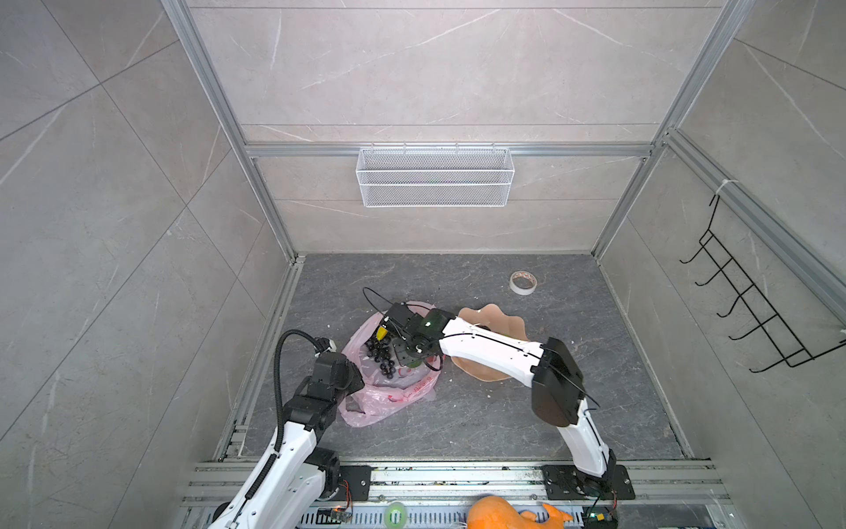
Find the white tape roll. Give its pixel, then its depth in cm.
(513, 288), 110.8 cm
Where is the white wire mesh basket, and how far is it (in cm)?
(385, 183), 89.4 cm
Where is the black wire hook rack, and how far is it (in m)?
(722, 258), 0.751 m
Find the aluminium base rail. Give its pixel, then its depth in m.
(207, 485), 0.763 m
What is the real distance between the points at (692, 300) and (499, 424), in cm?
60.7
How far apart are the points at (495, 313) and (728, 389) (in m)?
0.564
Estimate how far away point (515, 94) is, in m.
0.831
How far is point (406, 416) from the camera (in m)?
0.854
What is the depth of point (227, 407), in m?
0.904
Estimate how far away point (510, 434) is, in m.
0.826
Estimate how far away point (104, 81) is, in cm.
55.4
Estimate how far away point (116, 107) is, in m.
0.573
